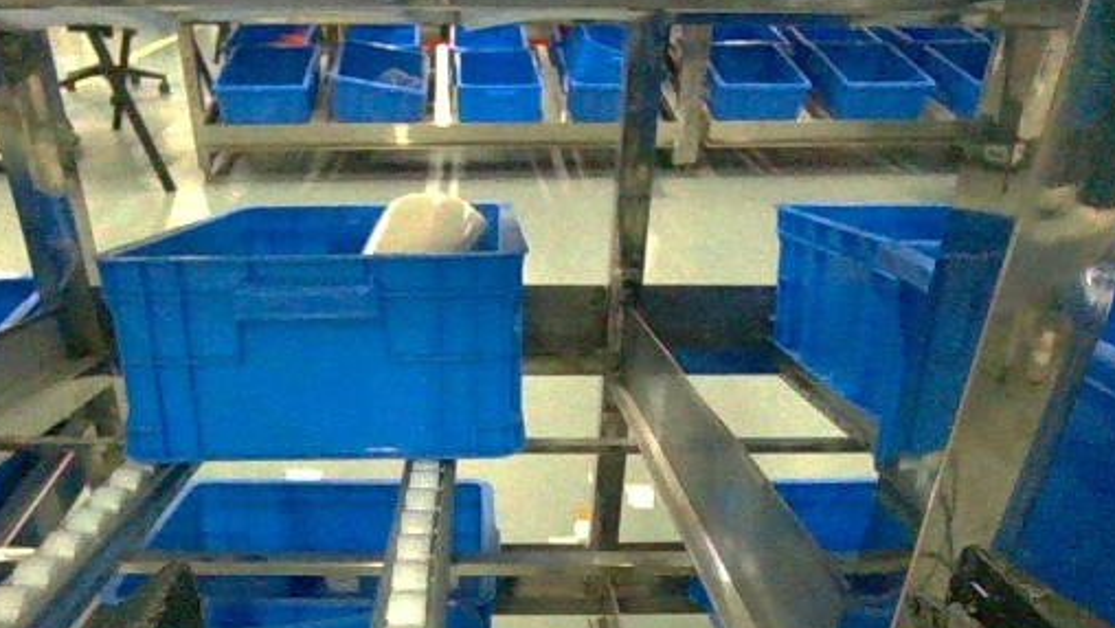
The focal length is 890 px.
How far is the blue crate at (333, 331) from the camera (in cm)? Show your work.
Real size ≈ 30.0 cm
Edges: (118, 335), (522, 329)
Size in pixels = √((522 - 118)² + (335 - 329)²) = 404 px
Depth = focal length × real size / size in pixels = 890 × 30.0 / 404 = 66.1 cm
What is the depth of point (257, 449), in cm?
69.0
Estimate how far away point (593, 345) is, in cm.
110.1
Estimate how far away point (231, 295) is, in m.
0.64
